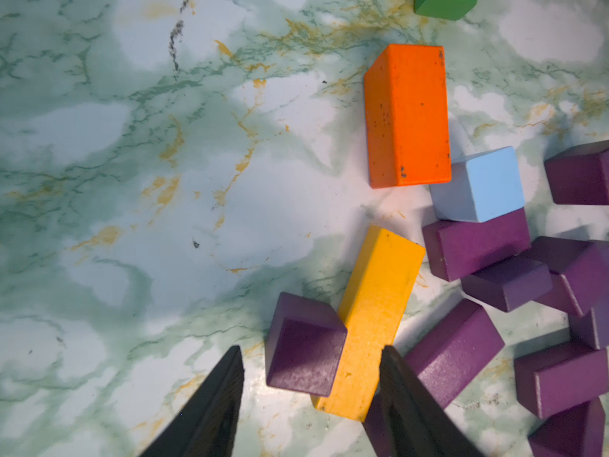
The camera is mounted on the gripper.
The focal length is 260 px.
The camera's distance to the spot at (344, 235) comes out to 14.3 cm.
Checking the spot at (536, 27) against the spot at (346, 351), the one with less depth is the spot at (346, 351).
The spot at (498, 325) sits 16.9 cm from the camera.
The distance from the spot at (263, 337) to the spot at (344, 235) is 6.7 cm.
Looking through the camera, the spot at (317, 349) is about 11.5 cm away.
